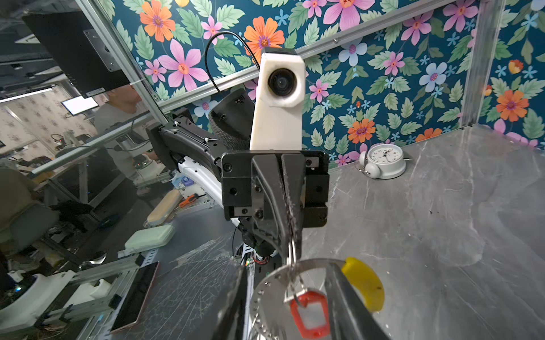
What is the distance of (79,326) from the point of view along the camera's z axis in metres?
0.547

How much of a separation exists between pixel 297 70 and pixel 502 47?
77.7 cm

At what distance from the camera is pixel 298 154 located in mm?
165

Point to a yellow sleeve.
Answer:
(364, 283)

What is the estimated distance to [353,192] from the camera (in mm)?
602

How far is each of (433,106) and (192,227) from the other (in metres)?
0.974

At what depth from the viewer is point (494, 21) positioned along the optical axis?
0.543 meters

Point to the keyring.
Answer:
(272, 284)

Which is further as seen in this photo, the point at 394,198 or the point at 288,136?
the point at 394,198

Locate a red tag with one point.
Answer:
(309,311)

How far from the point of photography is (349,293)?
0.070 m

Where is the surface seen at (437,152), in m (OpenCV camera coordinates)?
(0.488, -0.034, 0.617)

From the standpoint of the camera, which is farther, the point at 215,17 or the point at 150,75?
the point at 150,75

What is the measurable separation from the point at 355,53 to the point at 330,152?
32.9 cm

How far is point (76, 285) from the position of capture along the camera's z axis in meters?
0.664

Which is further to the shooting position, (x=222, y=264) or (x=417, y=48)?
(x=417, y=48)

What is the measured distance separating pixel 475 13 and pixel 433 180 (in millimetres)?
480

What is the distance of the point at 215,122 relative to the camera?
0.777 feet

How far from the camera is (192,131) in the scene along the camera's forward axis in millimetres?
372

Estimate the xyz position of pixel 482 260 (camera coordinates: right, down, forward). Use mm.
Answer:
(375, 175, 365)
